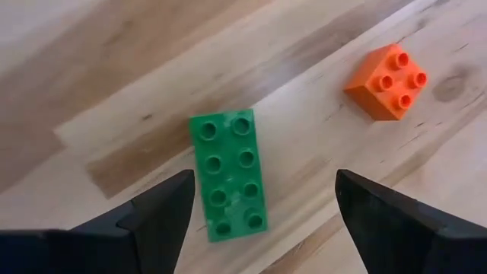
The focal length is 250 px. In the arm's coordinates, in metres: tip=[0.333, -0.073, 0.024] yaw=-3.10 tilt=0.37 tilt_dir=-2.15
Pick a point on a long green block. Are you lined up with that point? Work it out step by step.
Long green block: pixel (229, 176)
Where the gripper would land: (259, 176)
Error right in the image ≈ -0.015 m
Error up in the image ≈ 0.000 m
Image right, in the arm's axes = (cos(yaw), sin(yaw)) = (cos(-3.10), sin(-3.10)) = (-0.999, -0.042)
Image up, in the arm's axes = (-sin(yaw), cos(yaw)) = (0.042, -0.999)
Move = error right · image right + error up · image up = -0.015 · (-0.999, -0.042) + 0.000 · (0.042, -0.999) = (0.015, 0.001) m
Target = tip + move = (0.333, -0.073) + (0.015, 0.001) = (0.348, -0.072) m
Length of the move = √(0.015² + 0.001²) = 0.015 m
Lined up (within 0.02 m)? 0.015 < 0.02, so yes
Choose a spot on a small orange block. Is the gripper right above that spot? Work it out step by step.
Small orange block: pixel (388, 79)
Where the gripper would land: (259, 176)
Error right in the image ≈ 0.075 m
Error up in the image ≈ 0.050 m
Image right, in the arm's axes = (cos(yaw), sin(yaw)) = (cos(-3.10), sin(-3.10)) = (-0.999, -0.042)
Image up, in the arm's axes = (-sin(yaw), cos(yaw)) = (0.042, -0.999)
Move = error right · image right + error up · image up = 0.075 · (-0.999, -0.042) + 0.050 · (0.042, -0.999) = (-0.073, -0.053) m
Target = tip + move = (0.333, -0.073) + (-0.073, -0.053) = (0.260, -0.126) m
Length of the move = √((-0.073)² + (-0.053)²) = 0.090 m
Lined up (within 0.02 m)? 0.090 ≥ 0.02, so no
